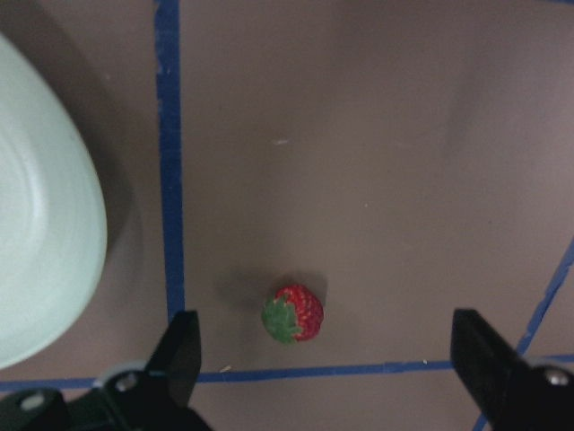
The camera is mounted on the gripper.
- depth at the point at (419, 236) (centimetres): 24
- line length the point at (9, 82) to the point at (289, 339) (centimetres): 17
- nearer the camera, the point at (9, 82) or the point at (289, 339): point at (9, 82)
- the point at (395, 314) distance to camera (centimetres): 27
